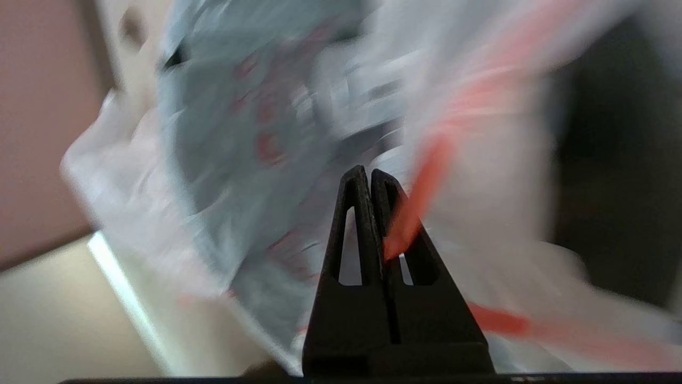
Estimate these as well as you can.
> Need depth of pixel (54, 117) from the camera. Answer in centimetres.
60.1
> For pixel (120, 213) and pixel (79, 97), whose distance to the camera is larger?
pixel (79, 97)
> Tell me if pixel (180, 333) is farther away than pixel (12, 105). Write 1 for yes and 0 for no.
1
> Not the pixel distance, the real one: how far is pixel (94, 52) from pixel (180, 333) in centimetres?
67.9
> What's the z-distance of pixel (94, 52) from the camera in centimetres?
64.2
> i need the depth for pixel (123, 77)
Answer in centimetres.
64.9
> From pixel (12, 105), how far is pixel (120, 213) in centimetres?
25.5
